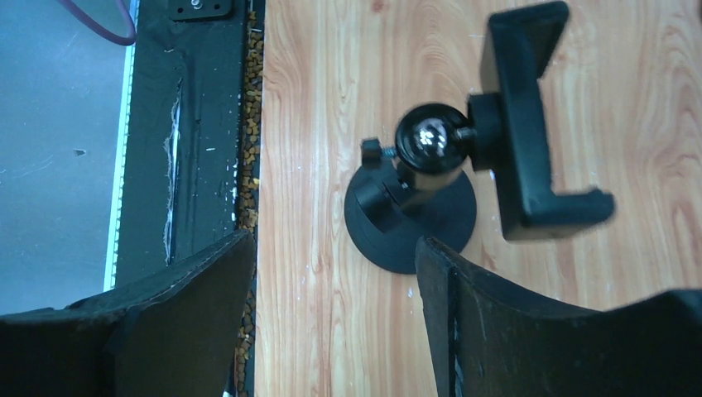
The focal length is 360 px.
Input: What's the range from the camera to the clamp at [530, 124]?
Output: Approx. 10.3 centimetres.
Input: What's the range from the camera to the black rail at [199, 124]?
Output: Approx. 35.4 centimetres.
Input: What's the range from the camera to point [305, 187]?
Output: Approx. 33.0 centimetres.
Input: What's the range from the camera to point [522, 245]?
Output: Approx. 29.9 centimetres.
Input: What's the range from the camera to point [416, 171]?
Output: Approx. 12.4 centimetres.
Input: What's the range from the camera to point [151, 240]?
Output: Approx. 33.8 centimetres.
